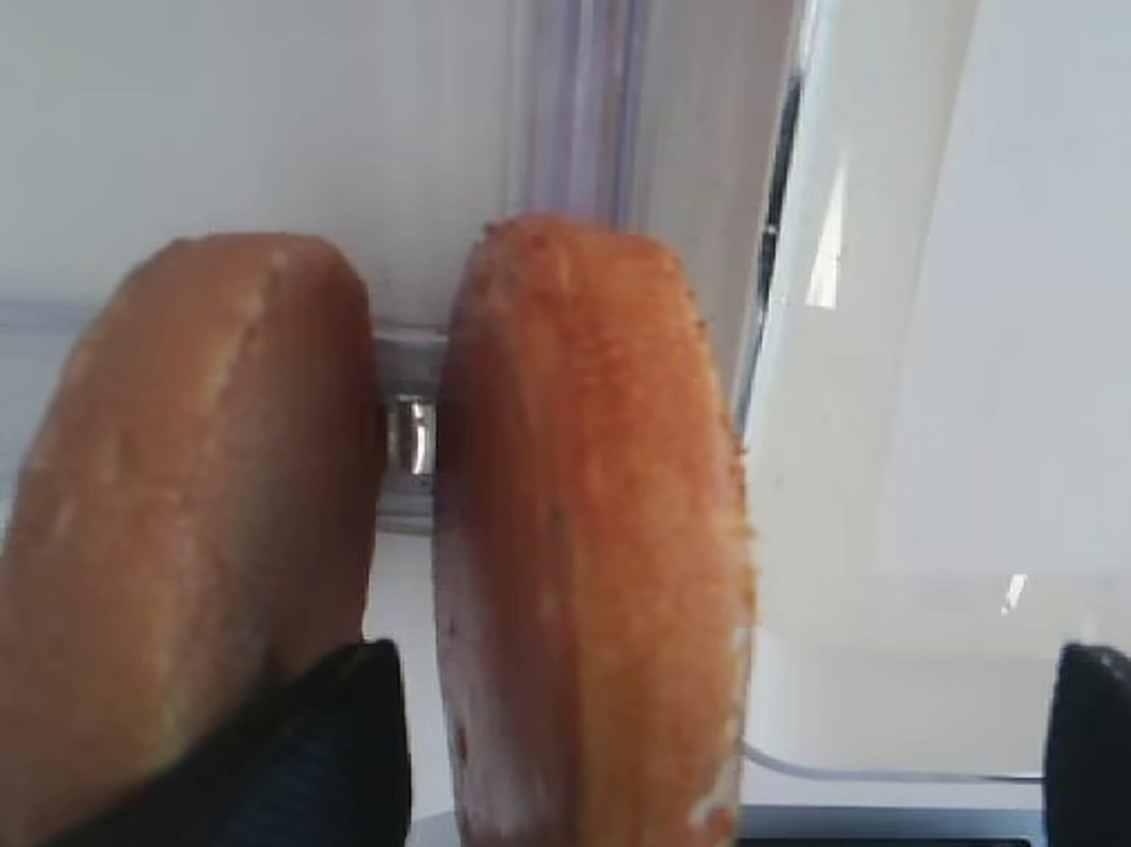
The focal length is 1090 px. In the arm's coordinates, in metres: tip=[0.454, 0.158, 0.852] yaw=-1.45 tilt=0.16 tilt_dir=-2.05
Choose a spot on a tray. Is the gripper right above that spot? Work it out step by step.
Tray: at (1118, 284)
Where the gripper would land: (726, 689)
Gap right in the image ≈ 0.078 m
Gap up in the image ≈ 0.019 m
Image right, in the arm's axes = (cos(yaw), sin(yaw)) = (cos(-1.45), sin(-1.45)) = (0.121, -0.993)
Image up, in the arm's axes = (-sin(yaw), cos(yaw)) = (0.993, 0.121)
Move = gap right · image right + gap up · image up = 0.078 · (0.121, -0.993) + 0.019 · (0.993, 0.121) = (0.028, -0.075) m
New position = tip + move = (0.454, 0.158) + (0.028, -0.075) = (0.482, 0.083) m
Distance to move = √(0.028² + (-0.075)²) = 0.080 m
Lined up (within 0.02 m)? 0.080 ≥ 0.02, so no
